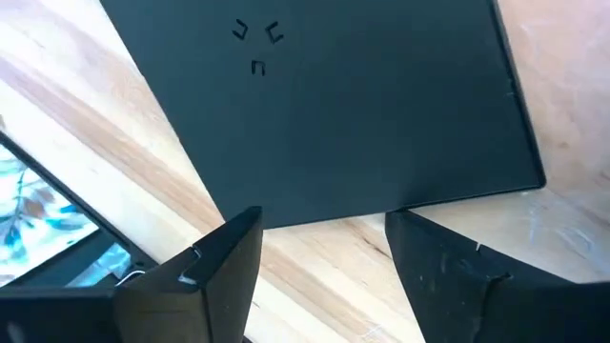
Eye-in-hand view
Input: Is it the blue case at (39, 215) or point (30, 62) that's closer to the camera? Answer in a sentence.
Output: Point (30, 62) is in front.
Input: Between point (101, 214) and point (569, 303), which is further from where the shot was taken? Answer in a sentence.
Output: I'd go with point (101, 214).
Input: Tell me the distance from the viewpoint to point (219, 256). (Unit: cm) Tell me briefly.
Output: Roughly 6.8 centimetres from the viewpoint.
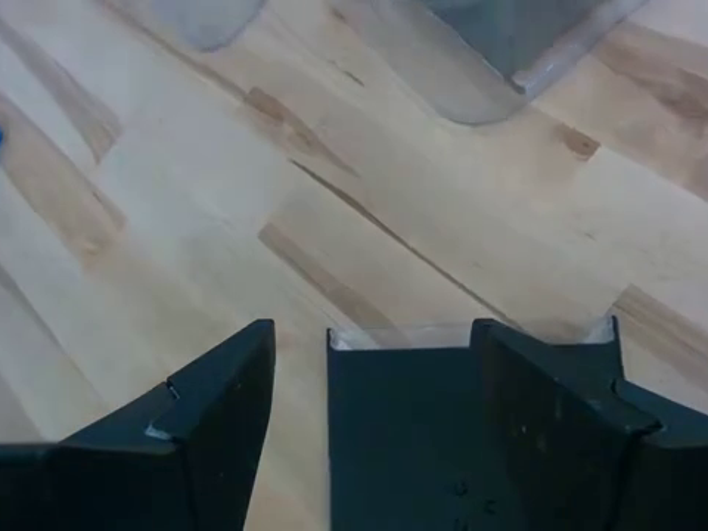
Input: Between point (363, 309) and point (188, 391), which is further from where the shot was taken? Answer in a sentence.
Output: I'd go with point (363, 309).
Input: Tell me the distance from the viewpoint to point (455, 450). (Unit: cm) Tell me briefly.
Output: Roughly 19.9 centimetres from the viewpoint.
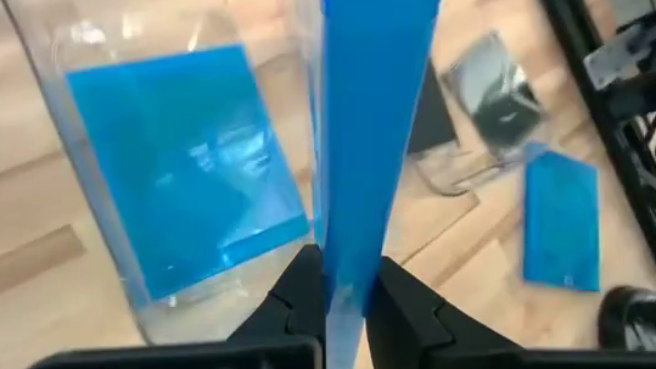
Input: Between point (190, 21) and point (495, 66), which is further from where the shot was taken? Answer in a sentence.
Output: I'd go with point (495, 66).
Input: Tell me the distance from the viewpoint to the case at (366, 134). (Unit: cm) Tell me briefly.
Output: Roughly 6.2 centimetres from the viewpoint.
